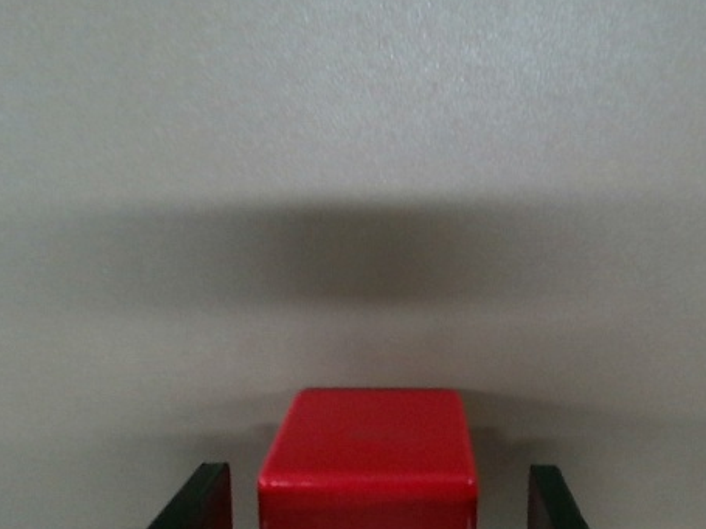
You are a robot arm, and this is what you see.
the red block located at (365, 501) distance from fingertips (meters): 0.03
